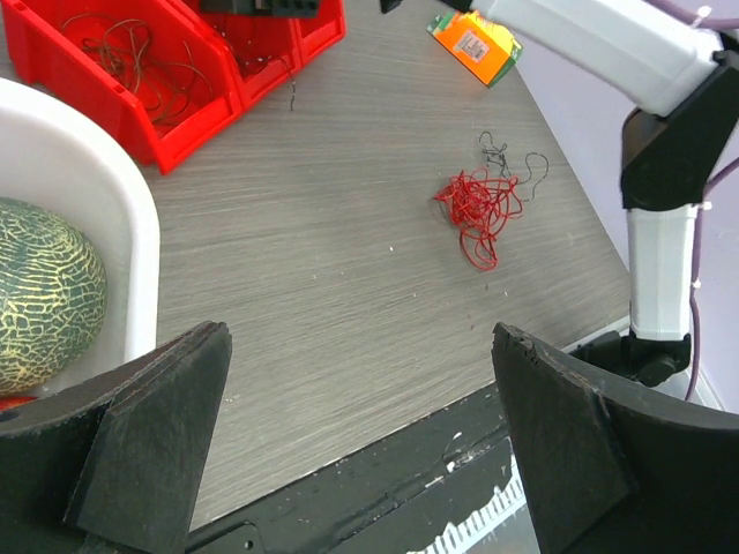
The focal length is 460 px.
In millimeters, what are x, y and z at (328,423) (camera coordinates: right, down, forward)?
(-39, 131, 414)

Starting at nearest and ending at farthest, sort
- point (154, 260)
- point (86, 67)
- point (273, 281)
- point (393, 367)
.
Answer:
point (154, 260) → point (86, 67) → point (273, 281) → point (393, 367)

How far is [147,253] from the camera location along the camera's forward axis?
24.9 cm

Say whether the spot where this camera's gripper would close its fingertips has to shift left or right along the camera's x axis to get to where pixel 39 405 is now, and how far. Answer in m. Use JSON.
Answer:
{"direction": "left", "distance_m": 0.057}

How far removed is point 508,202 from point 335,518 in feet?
1.67

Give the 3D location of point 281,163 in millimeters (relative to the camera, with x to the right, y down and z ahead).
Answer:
(-100, -130, 508)

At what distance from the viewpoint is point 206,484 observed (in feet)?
1.13

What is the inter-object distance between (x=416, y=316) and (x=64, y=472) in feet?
1.52

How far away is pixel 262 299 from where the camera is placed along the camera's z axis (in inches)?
16.94

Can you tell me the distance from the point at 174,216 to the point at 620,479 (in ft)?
1.38

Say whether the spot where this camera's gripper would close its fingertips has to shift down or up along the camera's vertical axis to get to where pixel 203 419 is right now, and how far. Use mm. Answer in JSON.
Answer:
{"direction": "down", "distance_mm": 21}

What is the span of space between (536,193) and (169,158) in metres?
0.59

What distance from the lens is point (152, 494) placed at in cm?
9.6

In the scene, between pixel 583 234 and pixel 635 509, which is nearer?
pixel 635 509

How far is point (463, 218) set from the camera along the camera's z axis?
616mm

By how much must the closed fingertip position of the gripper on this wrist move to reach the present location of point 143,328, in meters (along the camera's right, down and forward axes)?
(-0.115, 0.007, 0.086)

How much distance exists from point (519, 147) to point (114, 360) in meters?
0.73

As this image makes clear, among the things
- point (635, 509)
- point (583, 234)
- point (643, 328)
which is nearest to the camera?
point (635, 509)

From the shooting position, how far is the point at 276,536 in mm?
354

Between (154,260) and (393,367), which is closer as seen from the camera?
(154,260)

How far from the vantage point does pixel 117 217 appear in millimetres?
269

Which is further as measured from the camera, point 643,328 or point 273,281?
point 643,328

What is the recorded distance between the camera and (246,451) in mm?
368

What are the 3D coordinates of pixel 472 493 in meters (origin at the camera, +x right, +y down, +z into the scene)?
(0.104, 0.218, 0.459)

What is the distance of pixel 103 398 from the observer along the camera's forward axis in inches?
3.28

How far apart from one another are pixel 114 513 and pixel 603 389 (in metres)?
0.10

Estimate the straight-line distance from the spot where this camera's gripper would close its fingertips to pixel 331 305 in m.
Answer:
0.32
